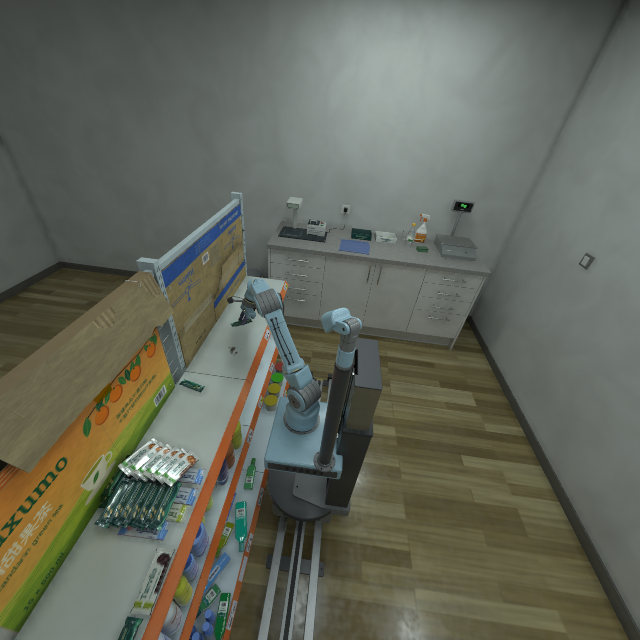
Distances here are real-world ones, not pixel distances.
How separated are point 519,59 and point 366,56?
1.103 metres

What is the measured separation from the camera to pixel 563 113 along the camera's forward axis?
90.51 inches

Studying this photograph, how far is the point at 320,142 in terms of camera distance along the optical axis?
8.449 feet

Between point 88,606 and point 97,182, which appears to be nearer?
point 88,606

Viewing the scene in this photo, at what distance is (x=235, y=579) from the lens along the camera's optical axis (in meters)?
1.393

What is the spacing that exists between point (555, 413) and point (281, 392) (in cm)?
194.7

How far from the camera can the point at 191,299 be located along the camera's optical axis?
1296 millimetres

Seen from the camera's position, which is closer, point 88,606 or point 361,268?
point 88,606

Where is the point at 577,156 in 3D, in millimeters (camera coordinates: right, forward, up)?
(1883, 2166, 1196)

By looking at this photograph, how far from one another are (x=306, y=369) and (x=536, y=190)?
2.724 m

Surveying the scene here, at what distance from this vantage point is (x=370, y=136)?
2.513m

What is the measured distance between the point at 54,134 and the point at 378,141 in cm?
297.8

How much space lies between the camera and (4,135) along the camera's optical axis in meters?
2.797

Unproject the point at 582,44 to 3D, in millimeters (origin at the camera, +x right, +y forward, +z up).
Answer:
(1834, 2069, 1925)

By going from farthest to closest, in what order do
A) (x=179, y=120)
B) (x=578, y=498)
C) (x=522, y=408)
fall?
(x=179, y=120) > (x=522, y=408) > (x=578, y=498)

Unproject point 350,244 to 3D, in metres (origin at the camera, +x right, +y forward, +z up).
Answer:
(0.275, 2.670, 0.681)

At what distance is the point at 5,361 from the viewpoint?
2.406 m

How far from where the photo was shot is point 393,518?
68.95 inches

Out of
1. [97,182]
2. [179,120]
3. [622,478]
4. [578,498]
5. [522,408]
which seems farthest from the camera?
[97,182]

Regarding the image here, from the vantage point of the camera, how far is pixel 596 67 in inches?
82.72

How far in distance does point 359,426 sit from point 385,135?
7.957 ft

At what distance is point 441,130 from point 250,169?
1687 millimetres

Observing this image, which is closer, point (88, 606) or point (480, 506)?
point (88, 606)
